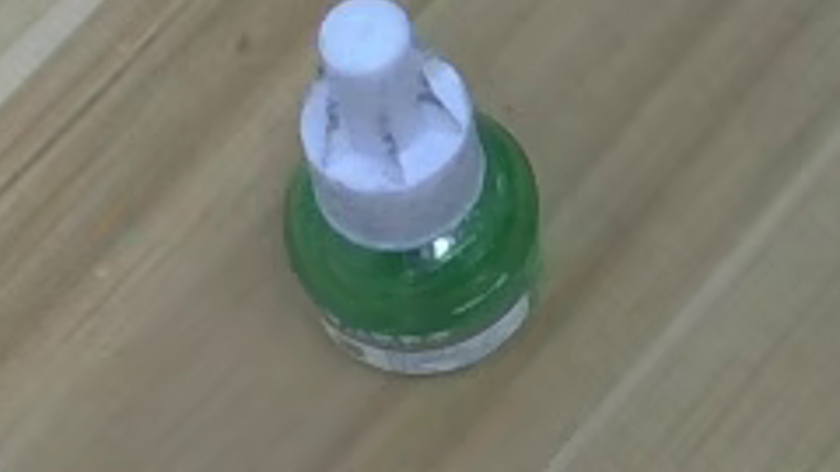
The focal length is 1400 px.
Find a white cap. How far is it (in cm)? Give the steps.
Location: (390, 131)
Endpoints: (302, 143), (472, 100)
Apparent span = √((472 - 302)² + (143 - 100)²) = 175 px
Physical span ≈ 2.9 cm
Depth = focal length × physical span / apparent span = 1400 × 2.9 / 175 = 23.2 cm
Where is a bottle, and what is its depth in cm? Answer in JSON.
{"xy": [411, 211], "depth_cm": 24.0}
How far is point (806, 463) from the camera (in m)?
0.273
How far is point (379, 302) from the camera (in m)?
0.266
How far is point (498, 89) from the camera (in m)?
0.312
